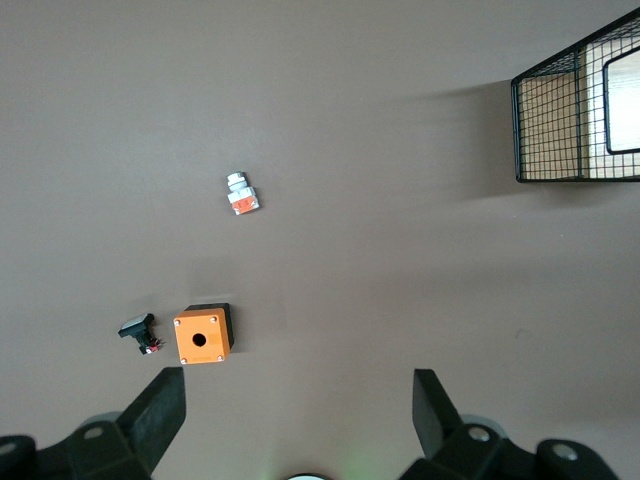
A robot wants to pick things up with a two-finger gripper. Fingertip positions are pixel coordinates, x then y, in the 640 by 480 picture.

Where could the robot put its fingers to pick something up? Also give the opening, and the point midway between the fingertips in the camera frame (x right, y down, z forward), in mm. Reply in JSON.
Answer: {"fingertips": [[226, 199], [259, 185]], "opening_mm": 58, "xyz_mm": [-127, -82, 615]}

